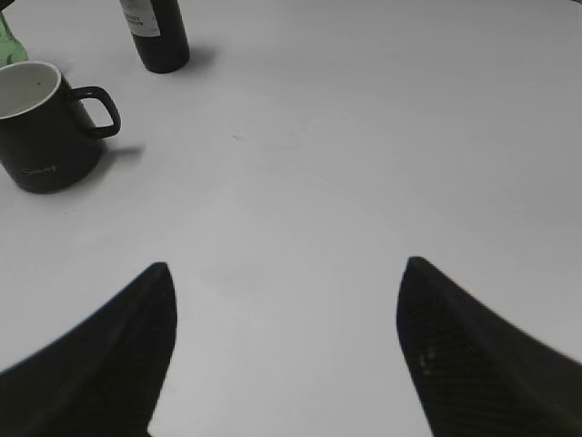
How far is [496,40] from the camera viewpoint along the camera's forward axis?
0.539 metres

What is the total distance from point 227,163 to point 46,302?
7.60 inches

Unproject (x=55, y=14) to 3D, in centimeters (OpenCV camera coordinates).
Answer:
(-33.2, -26.3, 63.1)

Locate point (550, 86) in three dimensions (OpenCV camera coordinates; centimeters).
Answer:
(27.6, -12.4, 48.2)

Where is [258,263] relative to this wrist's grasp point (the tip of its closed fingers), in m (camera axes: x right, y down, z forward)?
(-0.027, 0.025, 0.244)

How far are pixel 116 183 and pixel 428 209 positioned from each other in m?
0.290

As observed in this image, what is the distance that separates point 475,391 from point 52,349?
0.246 ft

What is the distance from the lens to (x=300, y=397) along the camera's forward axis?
0.300 meters

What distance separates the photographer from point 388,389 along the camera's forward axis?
0.301 meters

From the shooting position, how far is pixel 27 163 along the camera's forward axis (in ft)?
1.285

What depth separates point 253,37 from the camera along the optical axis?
569 mm

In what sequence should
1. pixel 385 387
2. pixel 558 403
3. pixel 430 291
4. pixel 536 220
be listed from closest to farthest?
pixel 558 403 → pixel 430 291 → pixel 385 387 → pixel 536 220

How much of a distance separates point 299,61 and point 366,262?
0.927ft

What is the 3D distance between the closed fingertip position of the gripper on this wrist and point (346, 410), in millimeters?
208

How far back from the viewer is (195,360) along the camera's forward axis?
31.9 centimetres

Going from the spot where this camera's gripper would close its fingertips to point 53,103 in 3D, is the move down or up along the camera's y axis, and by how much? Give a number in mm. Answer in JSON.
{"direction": "up", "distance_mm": 107}

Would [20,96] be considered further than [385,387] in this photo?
Yes

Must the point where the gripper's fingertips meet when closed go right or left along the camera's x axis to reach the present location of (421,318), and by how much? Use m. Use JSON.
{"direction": "right", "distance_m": 0.031}

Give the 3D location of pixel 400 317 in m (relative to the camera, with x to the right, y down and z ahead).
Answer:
(0.029, 0.031, 0.119)

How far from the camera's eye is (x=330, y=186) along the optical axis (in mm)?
412

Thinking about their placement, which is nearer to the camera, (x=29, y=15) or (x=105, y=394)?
(x=105, y=394)

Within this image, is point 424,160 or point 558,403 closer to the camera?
point 558,403

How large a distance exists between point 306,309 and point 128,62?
0.390m

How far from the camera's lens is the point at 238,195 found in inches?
16.17

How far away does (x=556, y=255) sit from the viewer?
0.356 m

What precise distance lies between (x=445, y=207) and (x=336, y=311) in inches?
5.43

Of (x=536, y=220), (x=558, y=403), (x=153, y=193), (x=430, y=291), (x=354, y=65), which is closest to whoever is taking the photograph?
(x=558, y=403)
